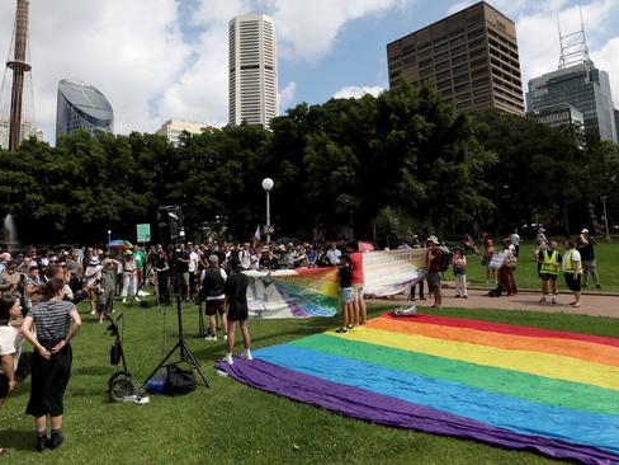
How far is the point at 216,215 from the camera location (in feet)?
142

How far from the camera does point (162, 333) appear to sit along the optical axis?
1035cm

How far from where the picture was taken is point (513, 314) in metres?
11.8

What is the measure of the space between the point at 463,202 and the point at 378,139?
7.14 meters

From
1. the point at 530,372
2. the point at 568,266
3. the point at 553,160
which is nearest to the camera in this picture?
the point at 530,372

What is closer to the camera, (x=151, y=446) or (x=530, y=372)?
(x=151, y=446)

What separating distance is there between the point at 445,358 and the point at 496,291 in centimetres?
811

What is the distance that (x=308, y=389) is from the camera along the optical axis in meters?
6.51

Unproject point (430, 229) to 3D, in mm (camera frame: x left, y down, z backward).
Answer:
(-7929, -206, -29316)

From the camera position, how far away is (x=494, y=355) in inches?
326

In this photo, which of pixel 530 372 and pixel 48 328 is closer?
pixel 48 328

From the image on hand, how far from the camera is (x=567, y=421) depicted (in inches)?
211

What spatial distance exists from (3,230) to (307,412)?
163ft

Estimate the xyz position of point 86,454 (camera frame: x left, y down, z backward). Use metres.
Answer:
(2.48, 2.47, -4.70)

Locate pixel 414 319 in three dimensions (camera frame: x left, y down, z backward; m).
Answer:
(-2.65, 2.22, -11.32)

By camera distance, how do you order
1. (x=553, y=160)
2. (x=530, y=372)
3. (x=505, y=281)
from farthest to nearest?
(x=553, y=160), (x=505, y=281), (x=530, y=372)

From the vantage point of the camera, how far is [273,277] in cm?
1107

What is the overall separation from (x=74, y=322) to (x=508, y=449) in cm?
505

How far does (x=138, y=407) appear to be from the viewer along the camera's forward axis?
5992mm

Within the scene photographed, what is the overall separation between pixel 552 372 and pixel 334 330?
15.1 feet

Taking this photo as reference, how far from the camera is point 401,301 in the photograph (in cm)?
1502

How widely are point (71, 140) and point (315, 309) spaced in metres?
43.3

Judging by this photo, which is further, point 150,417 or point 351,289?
point 351,289
